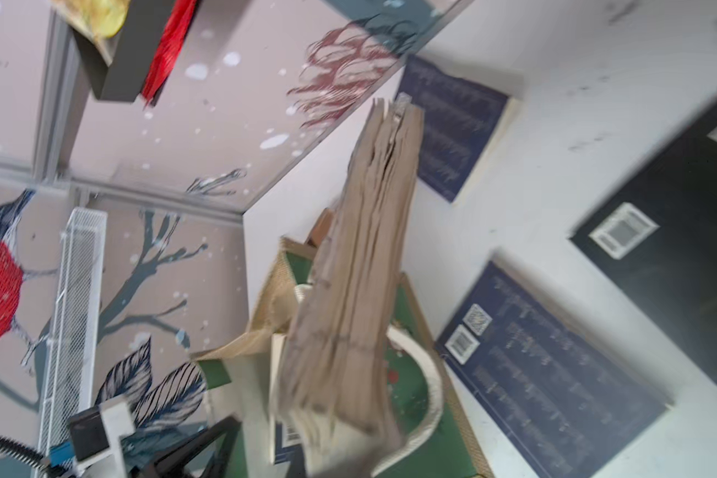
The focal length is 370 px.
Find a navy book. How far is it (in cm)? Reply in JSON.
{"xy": [566, 405], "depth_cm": 34.8}
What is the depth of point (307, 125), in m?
0.733
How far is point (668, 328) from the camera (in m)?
0.297
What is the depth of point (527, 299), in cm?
37.9
